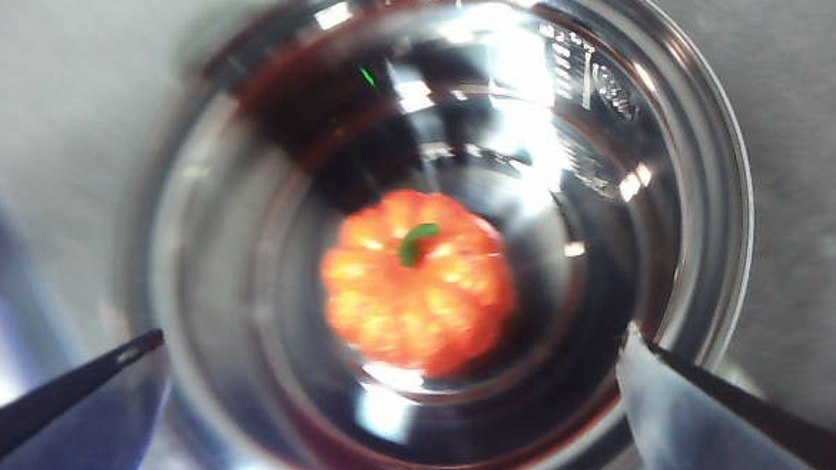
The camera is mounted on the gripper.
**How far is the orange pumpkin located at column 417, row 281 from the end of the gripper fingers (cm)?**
14.7 cm.

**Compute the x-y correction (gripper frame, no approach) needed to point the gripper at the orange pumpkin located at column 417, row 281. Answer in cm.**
0.9 cm right; 5.3 cm down.

